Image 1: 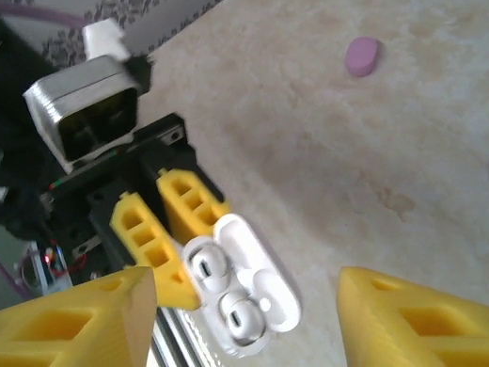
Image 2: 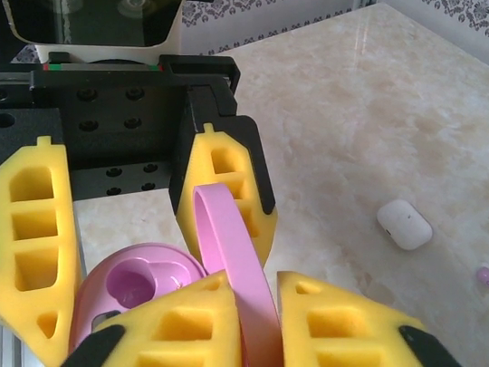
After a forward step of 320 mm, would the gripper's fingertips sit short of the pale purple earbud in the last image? No.
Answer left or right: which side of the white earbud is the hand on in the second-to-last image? right
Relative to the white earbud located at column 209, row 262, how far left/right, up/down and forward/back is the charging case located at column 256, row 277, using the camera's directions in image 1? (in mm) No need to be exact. 21 to the right, 6 down and 1 back
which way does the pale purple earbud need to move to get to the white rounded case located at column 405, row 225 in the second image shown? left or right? left
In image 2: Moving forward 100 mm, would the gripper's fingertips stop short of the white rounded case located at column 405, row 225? Yes.
